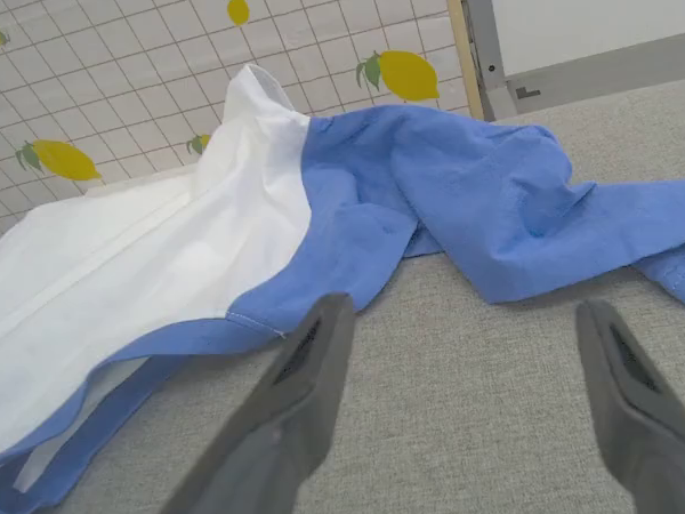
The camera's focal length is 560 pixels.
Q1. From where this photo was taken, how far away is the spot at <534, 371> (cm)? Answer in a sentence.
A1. I'd estimate 22.0 centimetres.

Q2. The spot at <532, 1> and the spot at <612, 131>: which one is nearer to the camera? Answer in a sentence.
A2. That's the spot at <612, 131>.

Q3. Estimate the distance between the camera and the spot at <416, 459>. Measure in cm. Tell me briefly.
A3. 21.1 centimetres, roughly.

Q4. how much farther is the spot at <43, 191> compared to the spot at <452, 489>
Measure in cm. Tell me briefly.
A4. 84.7 centimetres farther.

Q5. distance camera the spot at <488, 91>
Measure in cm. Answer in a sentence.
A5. The spot at <488, 91> sits about 100.7 centimetres away.

